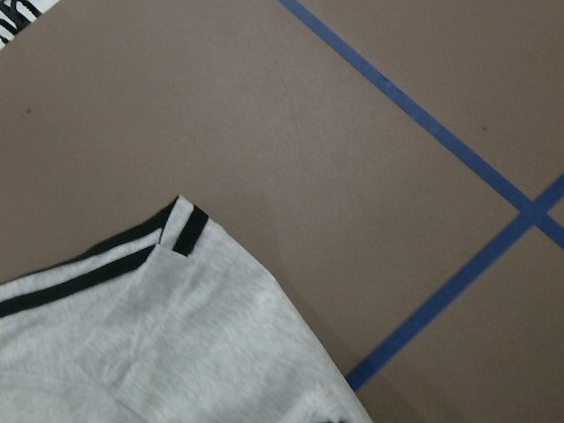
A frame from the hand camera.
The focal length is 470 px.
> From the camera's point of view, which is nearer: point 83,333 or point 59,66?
point 83,333
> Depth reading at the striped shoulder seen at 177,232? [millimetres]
311
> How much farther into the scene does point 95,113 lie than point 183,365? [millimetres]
89
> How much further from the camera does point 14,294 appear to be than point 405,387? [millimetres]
69
